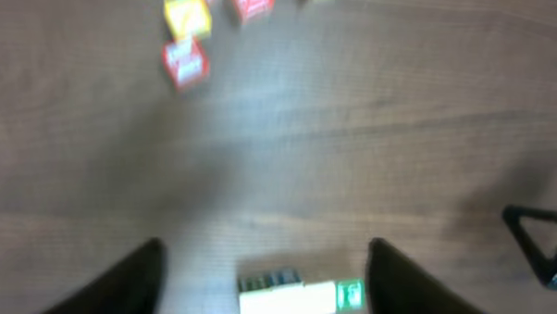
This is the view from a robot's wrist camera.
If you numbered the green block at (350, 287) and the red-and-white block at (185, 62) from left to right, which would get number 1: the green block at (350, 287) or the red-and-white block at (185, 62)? the red-and-white block
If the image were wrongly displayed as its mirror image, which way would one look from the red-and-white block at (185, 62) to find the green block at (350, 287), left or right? left
